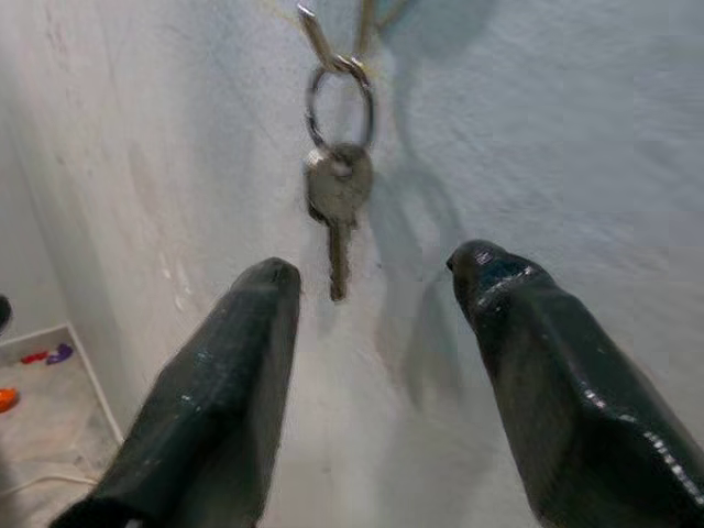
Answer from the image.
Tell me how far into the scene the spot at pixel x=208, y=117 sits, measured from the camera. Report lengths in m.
0.198

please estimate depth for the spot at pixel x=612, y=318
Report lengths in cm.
8.3

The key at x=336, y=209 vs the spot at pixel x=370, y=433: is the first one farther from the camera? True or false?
False

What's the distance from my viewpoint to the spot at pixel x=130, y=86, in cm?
26.6

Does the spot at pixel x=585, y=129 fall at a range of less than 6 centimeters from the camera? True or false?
False

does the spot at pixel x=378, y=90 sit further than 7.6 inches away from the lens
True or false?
False

